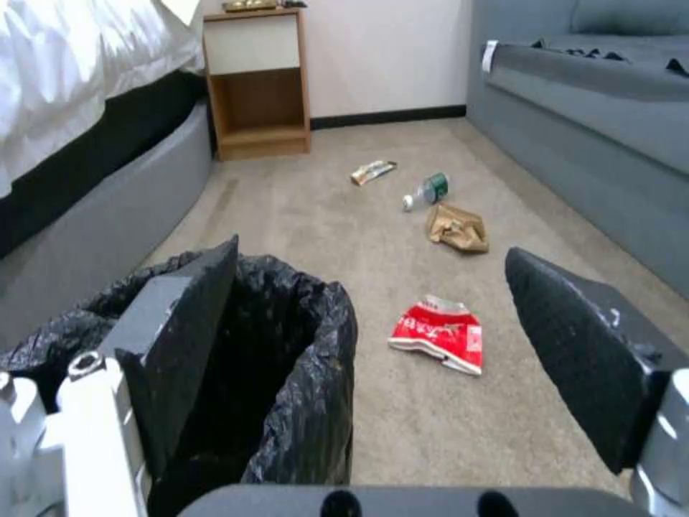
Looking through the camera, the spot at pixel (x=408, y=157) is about 1439 mm away.
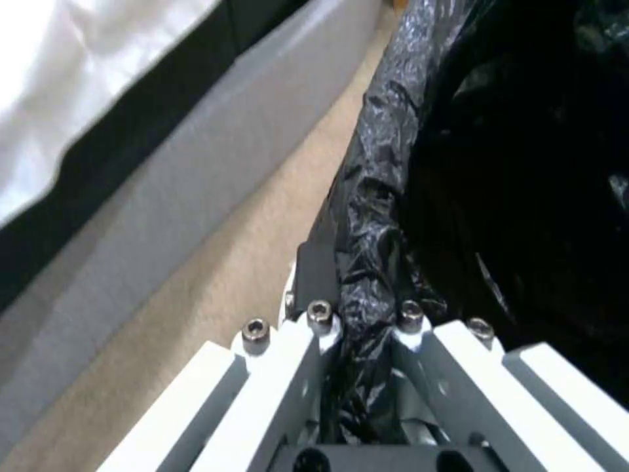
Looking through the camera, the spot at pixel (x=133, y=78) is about 346 mm away.
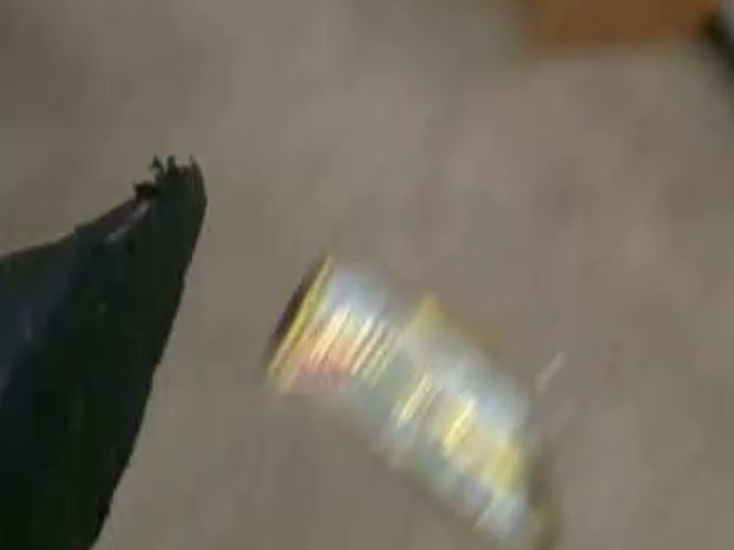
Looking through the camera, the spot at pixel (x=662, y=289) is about 716 mm away.
